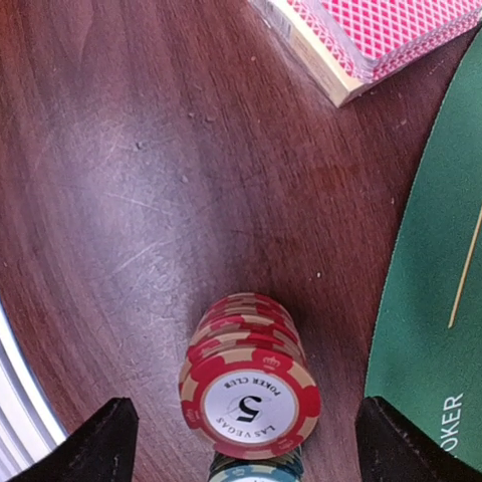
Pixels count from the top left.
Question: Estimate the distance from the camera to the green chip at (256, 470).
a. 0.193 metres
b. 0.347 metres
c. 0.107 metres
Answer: c. 0.107 metres

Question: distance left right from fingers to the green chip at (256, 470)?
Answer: Right by 0.004 metres

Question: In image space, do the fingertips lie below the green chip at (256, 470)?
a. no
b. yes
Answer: a. no

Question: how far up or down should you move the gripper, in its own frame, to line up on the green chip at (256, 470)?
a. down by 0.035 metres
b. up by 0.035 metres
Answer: a. down by 0.035 metres

